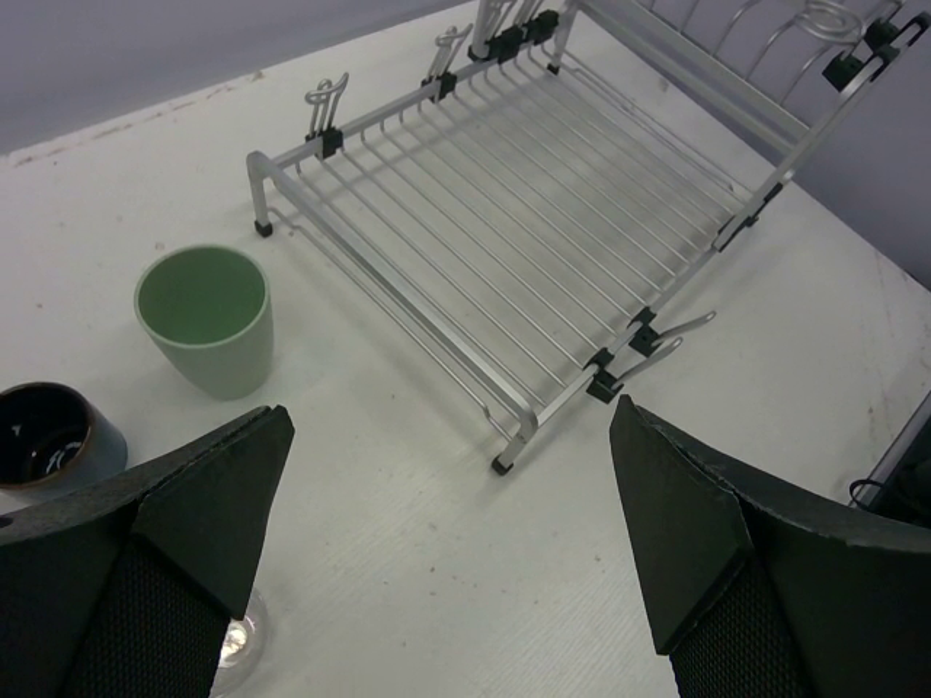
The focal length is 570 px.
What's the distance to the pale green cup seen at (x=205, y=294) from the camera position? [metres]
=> 0.393 metres
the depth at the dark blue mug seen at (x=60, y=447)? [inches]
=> 14.6 inches
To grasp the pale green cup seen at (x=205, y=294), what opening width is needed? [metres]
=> 0.076 metres
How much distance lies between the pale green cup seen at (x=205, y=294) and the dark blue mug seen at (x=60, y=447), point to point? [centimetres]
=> 13.6 centimetres
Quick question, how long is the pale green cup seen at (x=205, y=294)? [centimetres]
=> 11.2 centimetres
